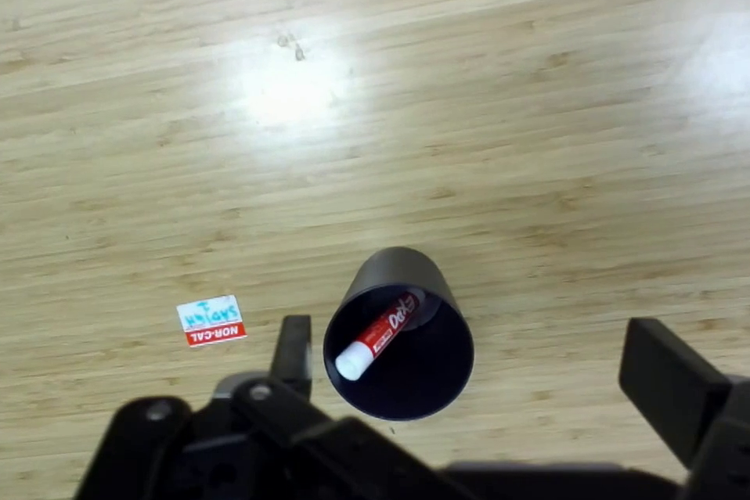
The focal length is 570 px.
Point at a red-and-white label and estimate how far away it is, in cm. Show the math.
Location: (212, 321)
Edges: (182, 327), (240, 315)
Apparent size = √((240 - 182)² + (327 - 315)²) = 59 px
True size ≈ 5.0 cm
Distance = focal length × true size / apparent size = 570 × 5.0 / 59 = 48.3 cm
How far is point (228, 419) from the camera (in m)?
0.11
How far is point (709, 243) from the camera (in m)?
0.42
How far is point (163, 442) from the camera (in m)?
0.10
